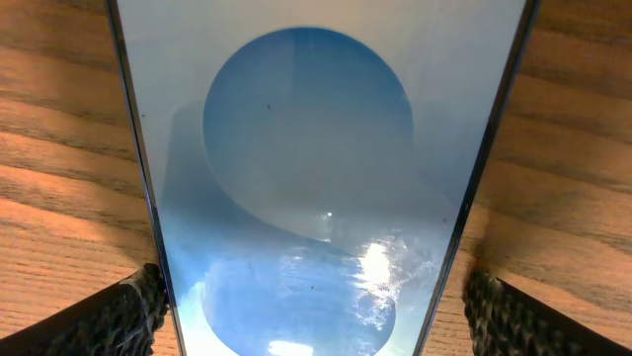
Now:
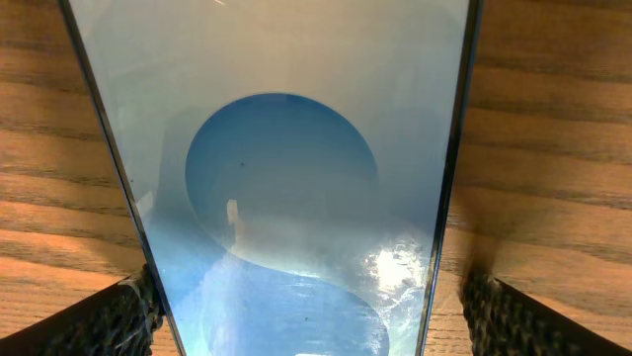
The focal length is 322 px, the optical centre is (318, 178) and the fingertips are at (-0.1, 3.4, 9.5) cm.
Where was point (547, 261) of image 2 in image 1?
[565, 249]
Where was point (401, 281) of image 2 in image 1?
[418, 253]
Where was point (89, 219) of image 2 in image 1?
[88, 159]
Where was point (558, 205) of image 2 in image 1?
[587, 189]
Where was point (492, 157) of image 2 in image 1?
[528, 131]
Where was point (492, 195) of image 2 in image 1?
[521, 172]
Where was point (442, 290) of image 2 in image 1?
[454, 270]
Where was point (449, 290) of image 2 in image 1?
[460, 271]
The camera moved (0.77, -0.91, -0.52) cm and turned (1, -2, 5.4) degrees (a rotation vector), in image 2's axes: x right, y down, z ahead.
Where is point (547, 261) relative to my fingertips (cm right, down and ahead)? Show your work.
Same point in image 1: (565, 249)
Lens distortion: small
Corrected for the turn = (565, 249) rotated by (-1, 2, -5.4) degrees = (590, 232)
Disparity in x = 590 - 547 = 43 px
Pixels from centre = 590 - 318 = 272 px
Depth = (focal length × move right - pixels from centre × move ahead) / disparity = (322 × 0.77 - 272 × (-0.52)) / 43 = (247.94 - (-141.44)) / 43 = 389.38 / 43 = 9.1 cm
Right of the camera = (x - centre x) × depth / focal length = (547 - 318) × 9.1 / 322 = 6.5 cm
Down from the camera = (y - centre y) × depth / focal length = (261 - 178) × 9.1 / 322 = 2.3 cm
From the fingertips = (right, down, depth) - fingertips = (6.5, 2.3, 9.1) - (-0.1, 3.4, 9.5) = (6.6, -1.1, -0.4) cm
Would the fingertips close on that exact spot? no
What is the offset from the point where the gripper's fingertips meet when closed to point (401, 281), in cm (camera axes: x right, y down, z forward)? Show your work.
Same point in image 1: (418, 253)
Lens distortion: small
Corrected for the turn = (418, 253) rotated by (-1, 2, -5.4) degrees = (438, 249)
Disparity in x = 438 - 401 = 37 px
Pixels from centre = 438 - 318 = 120 px
Depth = (focal length × move right - pixels from centre × move ahead) / disparity = (322 × 0.77 - 120 × (-0.52)) / 37 = (247.94 - (-62.4)) / 37 = 310.34 / 37 = 8.4 cm
Right of the camera = (x - centre x) × depth / focal length = (401 - 318) × 8.4 / 322 = 2.2 cm
Down from the camera = (y - centre y) × depth / focal length = (281 - 178) × 8.4 / 322 = 2.7 cm
From the fingertips = (right, down, depth) - fingertips = (2.2, 2.7, 8.4) - (-0.1, 3.4, 9.5) = (2.3, -0.7, -1.1) cm
Would the fingertips close on that exact spot? maybe
